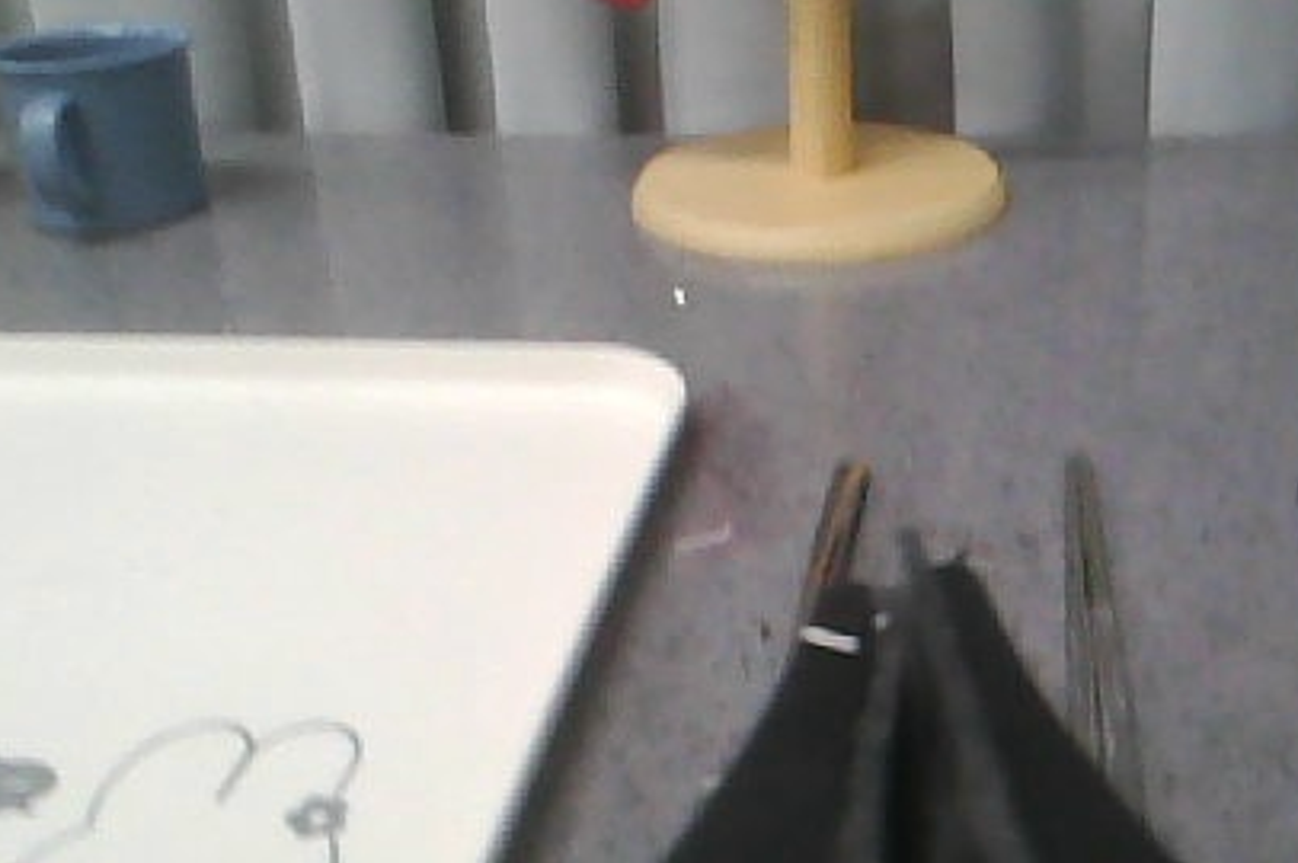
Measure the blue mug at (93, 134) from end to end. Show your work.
Physical size ≈ 8.6 cm
Opposite edges: (80, 26), (105, 232)
Size in pixels = √((105 − 80)² + (232 − 26)²) = 208 px
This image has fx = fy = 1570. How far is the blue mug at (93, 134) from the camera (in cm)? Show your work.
Distance from the camera = focal length × physical size ÷ size in pixels = 1570 × 8.6 ÷ 208 = 64.9 cm
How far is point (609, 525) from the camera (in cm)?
39.6
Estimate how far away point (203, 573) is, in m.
0.38
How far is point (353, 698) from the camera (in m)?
0.33
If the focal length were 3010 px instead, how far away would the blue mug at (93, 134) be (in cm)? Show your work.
Distance from the camera = focal length × physical size ÷ size in pixels = 3010 × 8.6 ÷ 208 = 124.5 cm
